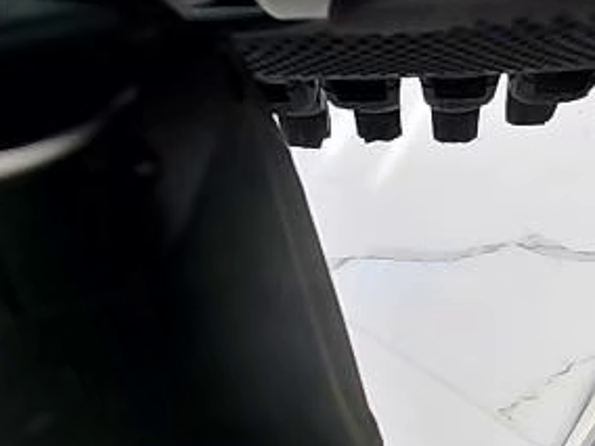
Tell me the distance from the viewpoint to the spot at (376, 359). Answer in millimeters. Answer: about 599 millimeters
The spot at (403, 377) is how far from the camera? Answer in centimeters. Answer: about 58.8 centimeters
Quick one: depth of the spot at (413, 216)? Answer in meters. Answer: about 0.595 meters
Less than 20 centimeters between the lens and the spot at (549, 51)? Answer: yes
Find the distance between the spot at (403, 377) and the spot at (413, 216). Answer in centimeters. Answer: about 15.4 centimeters
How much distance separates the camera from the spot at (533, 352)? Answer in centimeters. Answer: about 54.2 centimeters
